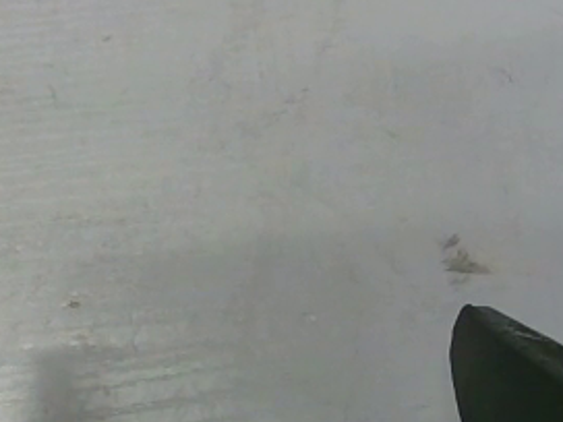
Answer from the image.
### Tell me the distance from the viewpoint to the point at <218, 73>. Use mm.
203 millimetres

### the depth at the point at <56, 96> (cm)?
20 centimetres

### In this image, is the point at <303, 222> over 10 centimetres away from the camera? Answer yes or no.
Yes

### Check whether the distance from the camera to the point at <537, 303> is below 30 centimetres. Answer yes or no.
Yes

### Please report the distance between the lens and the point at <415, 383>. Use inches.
7 inches

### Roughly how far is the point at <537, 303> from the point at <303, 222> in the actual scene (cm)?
6 centimetres

